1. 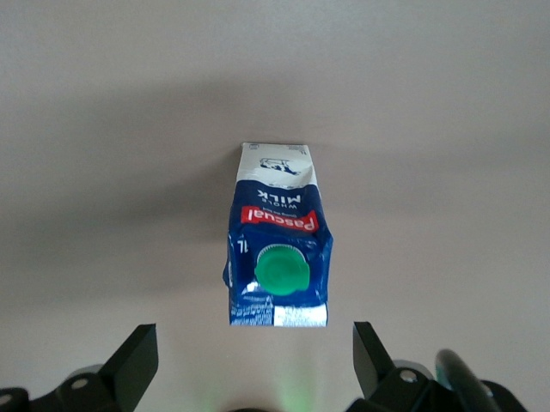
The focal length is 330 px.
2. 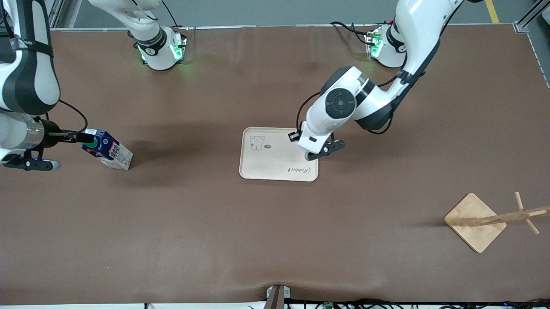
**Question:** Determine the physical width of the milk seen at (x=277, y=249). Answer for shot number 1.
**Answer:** 6.9 cm

